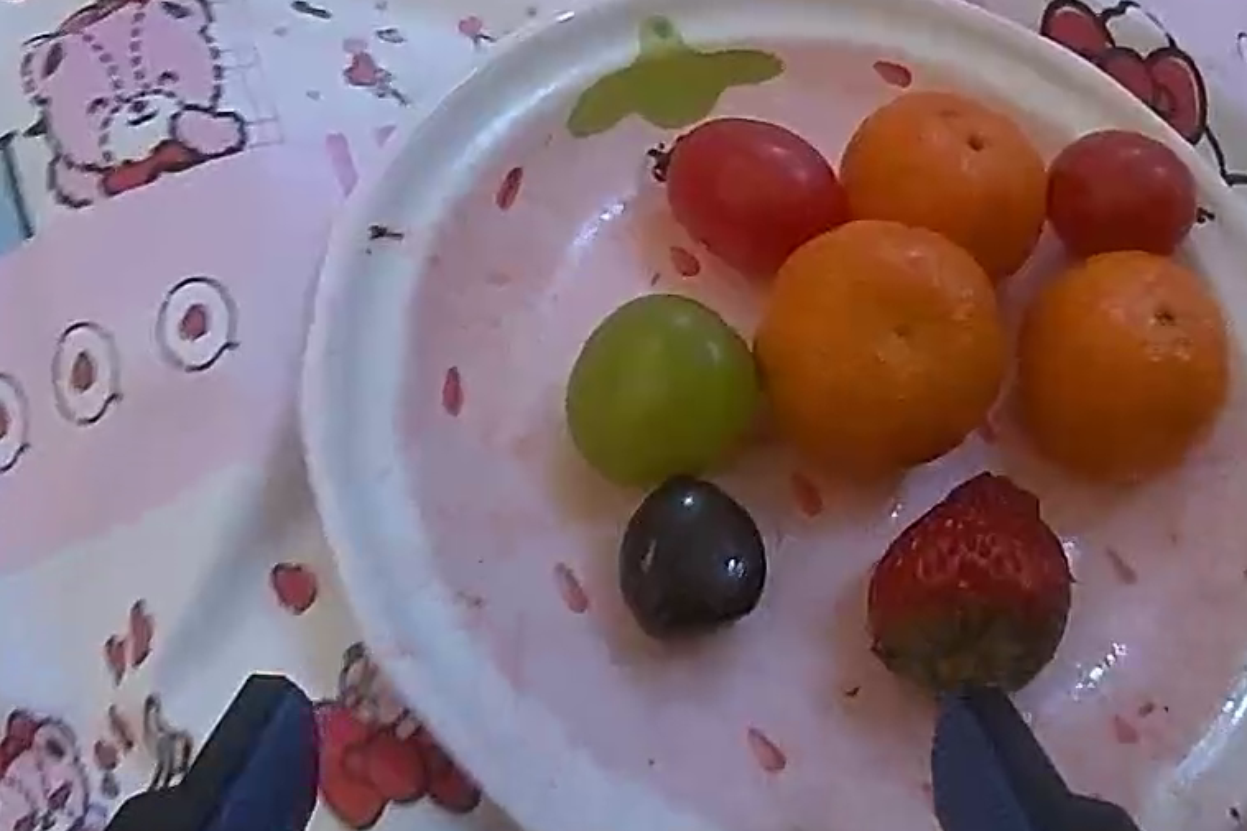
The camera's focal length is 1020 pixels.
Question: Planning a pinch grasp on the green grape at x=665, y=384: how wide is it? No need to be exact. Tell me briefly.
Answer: roughly 33 millimeters

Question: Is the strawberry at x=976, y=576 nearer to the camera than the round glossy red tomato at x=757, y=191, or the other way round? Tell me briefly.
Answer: I'd say the strawberry.

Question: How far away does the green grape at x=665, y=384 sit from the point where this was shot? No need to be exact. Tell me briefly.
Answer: Somewhere near 165 millimeters.

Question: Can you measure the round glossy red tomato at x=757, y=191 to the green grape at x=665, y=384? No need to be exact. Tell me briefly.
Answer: That's roughly 48 millimeters.

